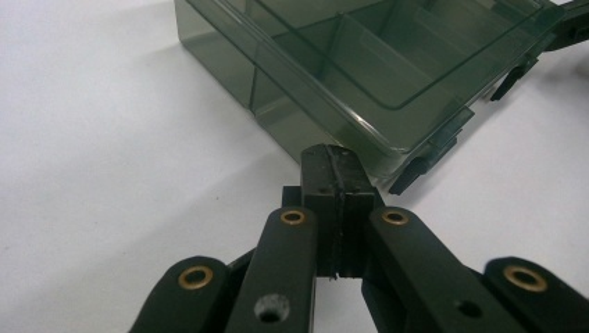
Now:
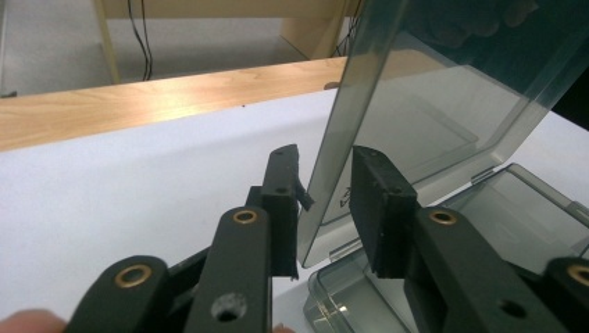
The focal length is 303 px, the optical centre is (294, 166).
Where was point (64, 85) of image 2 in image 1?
out of view
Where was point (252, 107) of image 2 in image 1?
out of view
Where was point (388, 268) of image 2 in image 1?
on the gripper
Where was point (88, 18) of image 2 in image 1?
out of view
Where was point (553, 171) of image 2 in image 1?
out of view
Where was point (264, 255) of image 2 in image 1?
on the gripper
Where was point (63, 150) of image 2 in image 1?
out of view
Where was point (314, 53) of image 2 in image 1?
out of view
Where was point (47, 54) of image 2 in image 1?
out of view
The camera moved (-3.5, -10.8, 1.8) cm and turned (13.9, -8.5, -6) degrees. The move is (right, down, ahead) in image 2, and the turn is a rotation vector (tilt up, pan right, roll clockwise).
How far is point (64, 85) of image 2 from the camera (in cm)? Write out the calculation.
In image 1: out of view, so can't triangulate
Depth ~ 136.1 cm
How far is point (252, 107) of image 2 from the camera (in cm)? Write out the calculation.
In image 1: out of view, so can't triangulate
Depth ~ 29.1 cm
